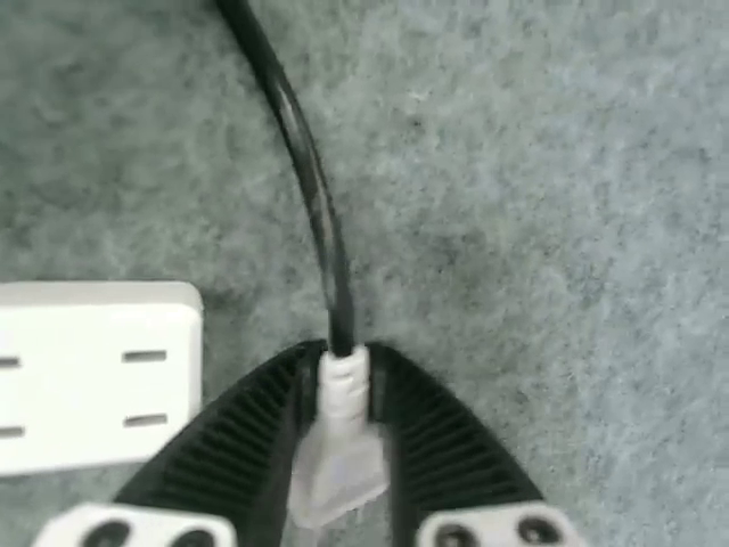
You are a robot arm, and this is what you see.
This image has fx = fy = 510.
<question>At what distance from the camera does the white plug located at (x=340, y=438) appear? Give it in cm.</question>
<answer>roughly 11.7 cm</answer>
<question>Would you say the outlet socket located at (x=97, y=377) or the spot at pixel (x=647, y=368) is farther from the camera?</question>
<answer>the spot at pixel (x=647, y=368)</answer>
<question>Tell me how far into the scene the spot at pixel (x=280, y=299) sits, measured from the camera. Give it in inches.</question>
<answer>roughly 4.4 in</answer>
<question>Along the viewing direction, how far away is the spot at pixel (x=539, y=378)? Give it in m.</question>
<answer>roughly 0.142 m</answer>
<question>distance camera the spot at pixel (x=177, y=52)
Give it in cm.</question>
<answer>roughly 9.6 cm</answer>
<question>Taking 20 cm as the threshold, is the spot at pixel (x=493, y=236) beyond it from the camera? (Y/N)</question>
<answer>N</answer>
